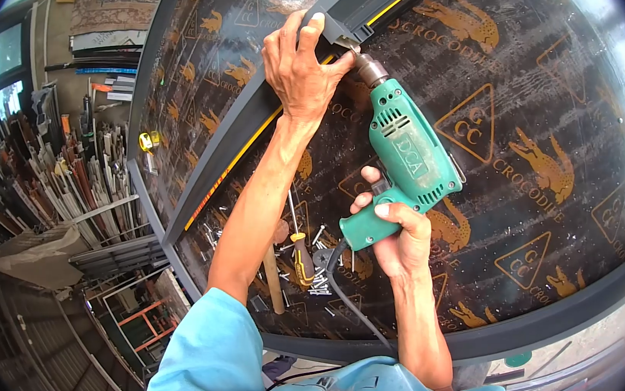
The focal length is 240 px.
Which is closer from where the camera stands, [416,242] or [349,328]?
[416,242]

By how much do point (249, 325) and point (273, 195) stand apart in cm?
16.3

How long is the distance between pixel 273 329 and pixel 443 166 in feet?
2.296

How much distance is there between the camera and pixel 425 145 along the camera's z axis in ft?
0.708

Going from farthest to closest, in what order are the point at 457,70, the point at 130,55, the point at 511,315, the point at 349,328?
the point at 130,55, the point at 349,328, the point at 511,315, the point at 457,70

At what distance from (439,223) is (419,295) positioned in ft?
0.317

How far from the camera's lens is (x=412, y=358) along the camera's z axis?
0.251 metres

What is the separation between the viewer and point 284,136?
0.282 meters

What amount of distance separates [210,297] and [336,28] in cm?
32.5

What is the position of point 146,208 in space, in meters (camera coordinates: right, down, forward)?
(-0.876, 0.071, 1.018)

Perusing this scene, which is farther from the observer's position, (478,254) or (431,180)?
(478,254)

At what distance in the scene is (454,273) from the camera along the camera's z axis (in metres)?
0.279

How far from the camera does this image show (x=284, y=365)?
194.1cm

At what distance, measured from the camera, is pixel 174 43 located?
0.530 metres

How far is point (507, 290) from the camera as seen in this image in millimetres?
228

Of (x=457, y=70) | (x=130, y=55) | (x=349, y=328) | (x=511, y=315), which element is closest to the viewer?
(x=457, y=70)

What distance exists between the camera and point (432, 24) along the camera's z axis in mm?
199

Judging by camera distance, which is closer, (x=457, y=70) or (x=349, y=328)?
(x=457, y=70)

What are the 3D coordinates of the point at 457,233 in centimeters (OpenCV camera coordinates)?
(19.0, 5.0, 26.4)

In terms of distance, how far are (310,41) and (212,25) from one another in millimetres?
398

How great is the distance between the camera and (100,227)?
190.9cm

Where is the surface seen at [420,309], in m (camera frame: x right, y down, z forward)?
(0.137, 0.145, 0.252)

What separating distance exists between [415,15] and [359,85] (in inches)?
5.05
